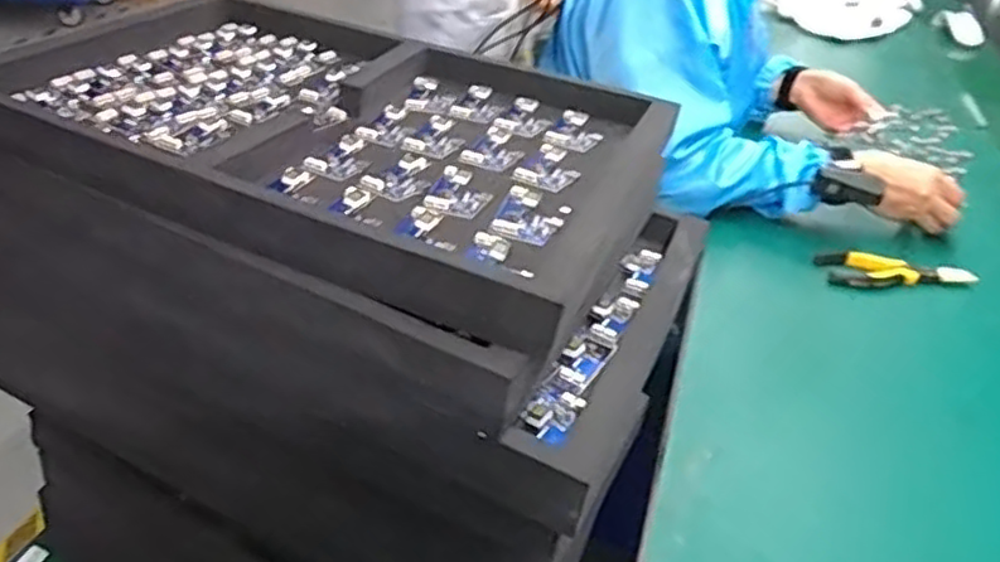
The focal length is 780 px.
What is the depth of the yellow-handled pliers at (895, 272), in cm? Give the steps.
Opposite edges: (827, 273), (975, 274)
Real size across the view ~ 15.9 cm
Size in pixels = sqrt((975 - 827)**2 + (274 - 273)**2) = 148 px
Distance from the camera = focal length * real size / size in pixels = 780 * 15.9 / 148 = 83.8 cm
